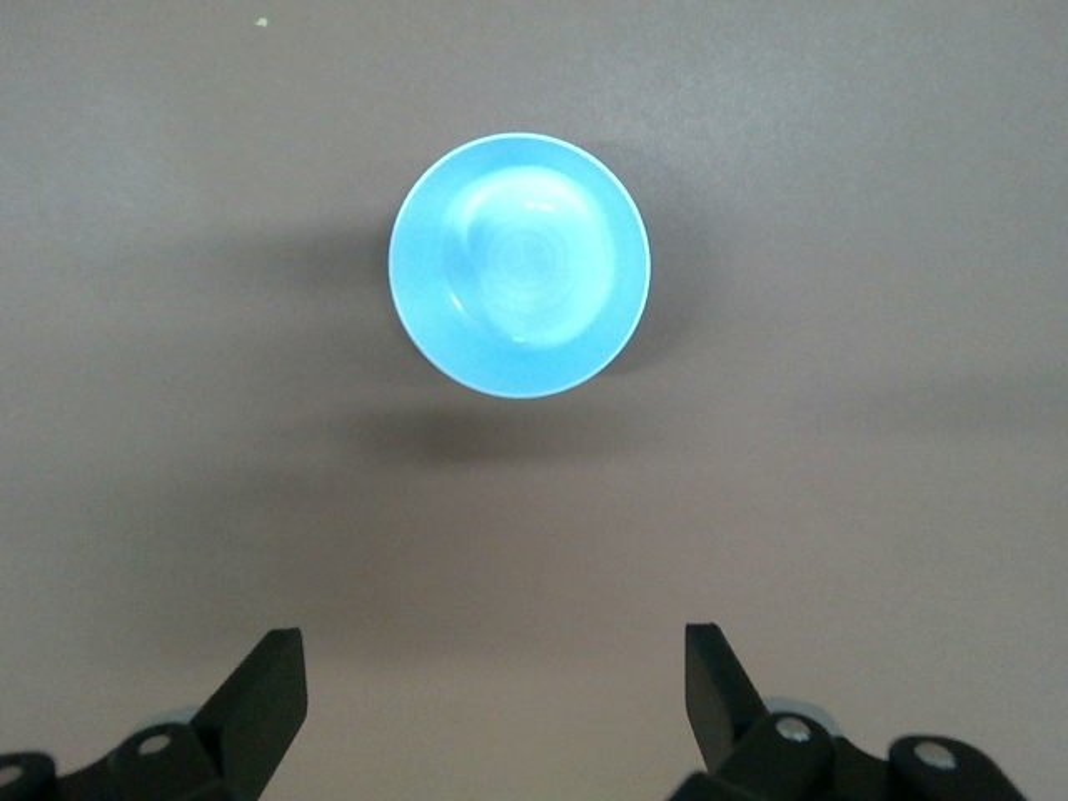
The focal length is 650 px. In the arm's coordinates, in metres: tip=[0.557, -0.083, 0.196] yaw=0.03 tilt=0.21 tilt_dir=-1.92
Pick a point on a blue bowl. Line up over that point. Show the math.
Blue bowl: pixel (519, 266)
Going straight down, the gripper lands at: (543, 398)
Gap right in the image ≈ -0.011 m
Gap up in the image ≈ 0.071 m
Image right, in the arm's axes = (cos(yaw), sin(yaw)) = (cos(0.03), sin(0.03)) = (1.000, 0.030)
Image up, in the arm's axes = (-sin(yaw), cos(yaw)) = (-0.030, 1.000)
Move = gap right · image right + gap up · image up = -0.011 · (1.000, 0.030) + 0.071 · (-0.030, 1.000) = (-0.013, 0.071) m
Target = tip + move = (0.557, -0.083) + (-0.013, 0.071) = (0.544, -0.012) m
Distance to move = √((-0.013)² + 0.071²) = 0.072 m
Lined up to begin with (within 0.02 m)? 0.072 ≥ 0.02, so no
